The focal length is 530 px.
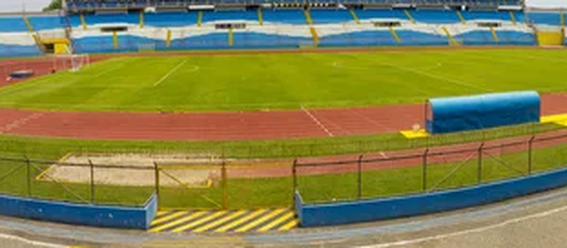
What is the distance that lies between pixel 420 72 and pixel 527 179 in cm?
3214

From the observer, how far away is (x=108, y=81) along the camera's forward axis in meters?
41.8

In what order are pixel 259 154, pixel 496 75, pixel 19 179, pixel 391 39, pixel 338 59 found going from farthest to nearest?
pixel 391 39
pixel 338 59
pixel 496 75
pixel 259 154
pixel 19 179

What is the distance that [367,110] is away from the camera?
29.6m

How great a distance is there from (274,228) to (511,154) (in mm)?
9996

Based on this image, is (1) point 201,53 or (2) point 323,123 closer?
(2) point 323,123

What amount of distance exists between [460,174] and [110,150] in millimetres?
12537

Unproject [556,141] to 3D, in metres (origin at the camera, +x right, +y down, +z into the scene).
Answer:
(10.61, 0.61, 22.07)

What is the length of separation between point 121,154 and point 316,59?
43.0 meters

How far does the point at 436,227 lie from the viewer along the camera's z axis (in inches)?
548

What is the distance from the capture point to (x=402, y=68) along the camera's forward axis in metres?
50.4

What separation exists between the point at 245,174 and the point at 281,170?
1.32 meters

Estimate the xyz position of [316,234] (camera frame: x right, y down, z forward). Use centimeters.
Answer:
(75, 265, 1328)

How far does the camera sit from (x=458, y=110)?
921 inches

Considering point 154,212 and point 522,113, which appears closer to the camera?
point 154,212

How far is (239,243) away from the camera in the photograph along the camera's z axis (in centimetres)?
1262

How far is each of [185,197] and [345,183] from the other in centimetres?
490

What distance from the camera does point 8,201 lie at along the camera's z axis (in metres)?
13.8

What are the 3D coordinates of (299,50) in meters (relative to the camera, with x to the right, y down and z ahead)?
(2.15, -10.35, 73.70)

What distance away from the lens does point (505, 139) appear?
22382 millimetres

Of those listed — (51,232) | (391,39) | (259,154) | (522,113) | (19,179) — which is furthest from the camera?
(391,39)

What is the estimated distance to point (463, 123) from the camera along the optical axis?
77.3 ft
